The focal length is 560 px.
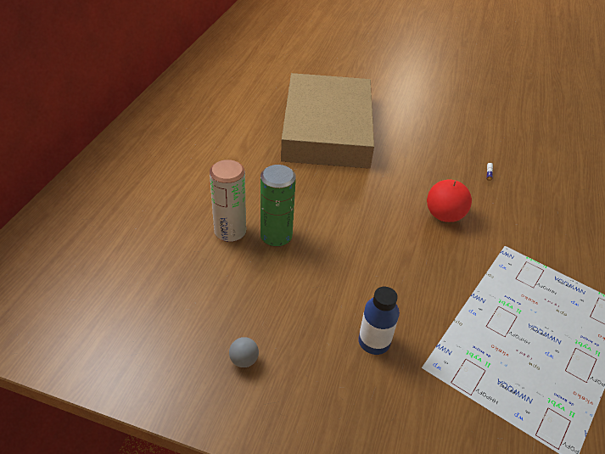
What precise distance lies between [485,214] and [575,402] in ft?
1.184

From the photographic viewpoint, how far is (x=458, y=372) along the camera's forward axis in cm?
76.4

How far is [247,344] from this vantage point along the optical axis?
0.731 metres

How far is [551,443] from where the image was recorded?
0.700 metres

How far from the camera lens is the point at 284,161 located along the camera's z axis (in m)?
1.071

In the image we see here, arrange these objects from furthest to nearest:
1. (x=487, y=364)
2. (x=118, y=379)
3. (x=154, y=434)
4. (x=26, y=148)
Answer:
(x=26, y=148)
(x=487, y=364)
(x=118, y=379)
(x=154, y=434)

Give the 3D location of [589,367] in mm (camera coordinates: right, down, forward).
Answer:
(398, 195, 781)

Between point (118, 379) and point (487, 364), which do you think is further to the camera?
point (487, 364)

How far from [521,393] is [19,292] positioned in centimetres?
72.1

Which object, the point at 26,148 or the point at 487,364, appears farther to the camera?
the point at 26,148

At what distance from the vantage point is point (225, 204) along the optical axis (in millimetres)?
852

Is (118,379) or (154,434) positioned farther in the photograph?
(118,379)

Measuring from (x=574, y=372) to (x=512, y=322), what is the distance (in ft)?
0.341

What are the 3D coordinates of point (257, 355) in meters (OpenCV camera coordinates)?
(-0.059, 0.169, 0.739)

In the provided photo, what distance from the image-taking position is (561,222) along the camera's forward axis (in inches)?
39.03

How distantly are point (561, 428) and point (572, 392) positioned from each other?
6.1 centimetres

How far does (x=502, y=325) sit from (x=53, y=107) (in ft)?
2.659

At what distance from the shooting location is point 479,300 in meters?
0.855

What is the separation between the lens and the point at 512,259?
92.1 cm

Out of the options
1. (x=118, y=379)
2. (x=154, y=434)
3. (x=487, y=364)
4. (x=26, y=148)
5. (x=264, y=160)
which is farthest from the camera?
(x=264, y=160)

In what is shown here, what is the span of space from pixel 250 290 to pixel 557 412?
1.473 ft

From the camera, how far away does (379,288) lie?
0.729 meters

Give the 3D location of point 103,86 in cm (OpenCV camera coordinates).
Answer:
(-38.5, -27.0, 107.5)
